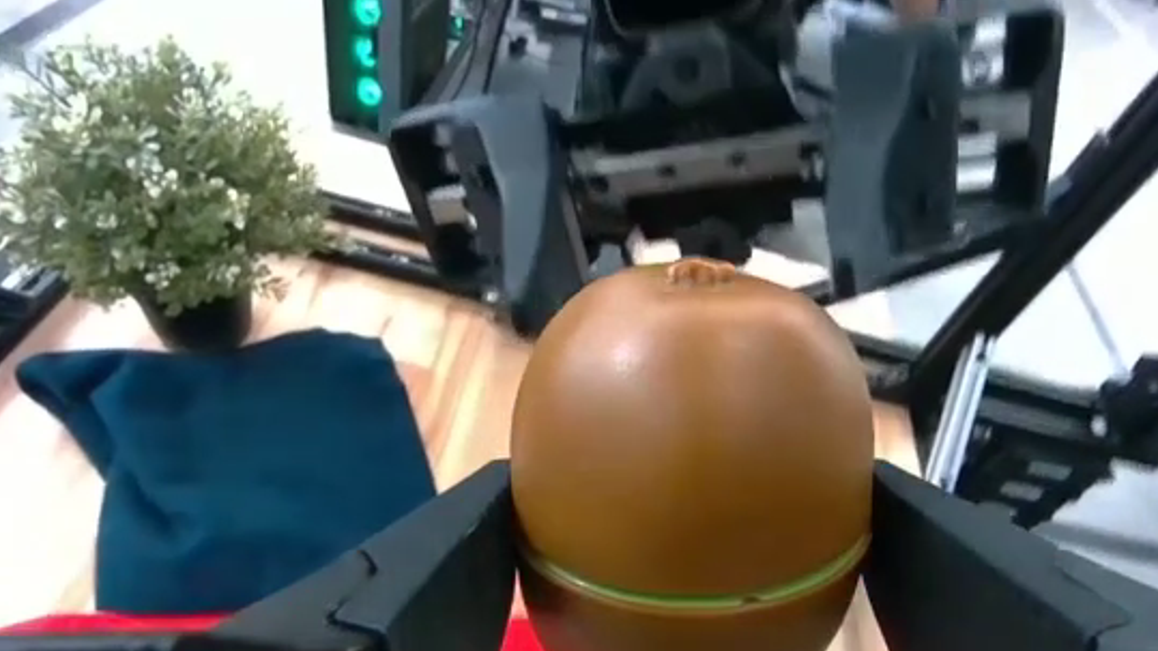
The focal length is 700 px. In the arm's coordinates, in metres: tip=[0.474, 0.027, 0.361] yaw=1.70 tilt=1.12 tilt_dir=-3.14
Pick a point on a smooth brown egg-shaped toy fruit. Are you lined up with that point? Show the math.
Smooth brown egg-shaped toy fruit: at (692, 495)
Going straight down, the gripper lands at: (700, 497)
Offset right in the picture ≈ -0.010 m
Offset up in the picture ≈ -0.017 m
Picture right, in the arm's axes = (cos(yaw), sin(yaw)) = (cos(1.70), sin(1.70)) = (-0.129, 0.992)
Picture up, in the arm's axes = (-sin(yaw), cos(yaw)) = (-0.992, -0.129)
Move = offset right × picture right + offset up × picture up = -0.010 × (-0.129, 0.992) + (-0.017) × (-0.992, -0.129) = (0.018, -0.008) m
Target = tip + move = (0.474, 0.027) + (0.018, -0.008) = (0.492, 0.019) m
Length of the move = √(0.018² + (-0.008)²) = 0.01970 m
Lined up (within 0.02 m)? 0.01970 < 0.02, so yes
